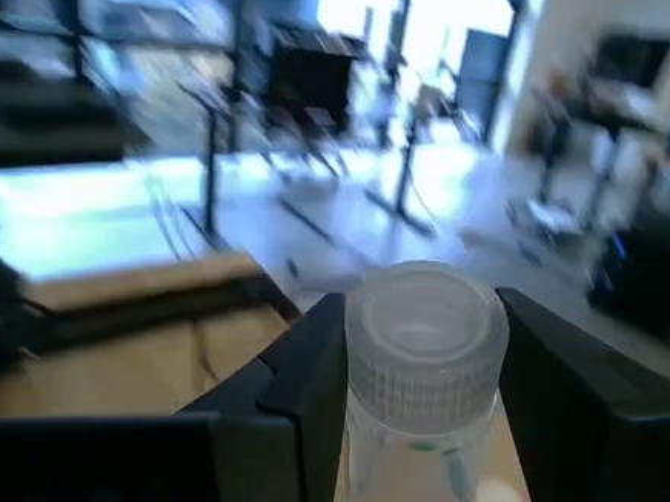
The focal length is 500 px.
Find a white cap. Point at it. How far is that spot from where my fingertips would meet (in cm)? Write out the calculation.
Where the fingertips would meet: pixel (424, 311), depth ≈ 10.9 cm
White cap: pixel (424, 317), depth ≈ 9.7 cm
Ahead = object depth − fingertip depth = 9.7 − 10.9 = -1.2 cm
Right of the fingertips ≈ -0.1 cm
Down from the fingertips ≈ -0.1 cm
Straight-line distance = √(ahead² + right² + down²) = √((-1.2)² + (-0.1)² + (-0.1)²) = 1.2 cm
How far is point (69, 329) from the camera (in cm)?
61.2
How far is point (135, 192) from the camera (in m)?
3.017
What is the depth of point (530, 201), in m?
3.932
